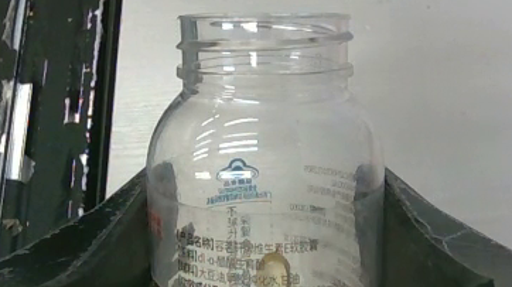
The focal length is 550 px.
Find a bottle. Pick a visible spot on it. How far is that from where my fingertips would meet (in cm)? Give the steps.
Where the fingertips would meet: at (268, 173), depth: about 14.9 cm
Bottle: at (265, 159), depth: about 9.8 cm
Forward = object depth - fingertip depth = 9.8 - 14.9 = -5.1 cm
Right of the fingertips: about 0.0 cm
Down from the fingertips: about -0.8 cm
Total distance = sqrt(forward^2 + right^2 + down^2) = sqrt((-5.1)^2 + 0.0^2 + (-0.8)^2) = 5.2 cm
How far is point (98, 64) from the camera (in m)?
0.389
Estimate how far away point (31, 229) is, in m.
0.359
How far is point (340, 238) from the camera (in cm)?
10.2
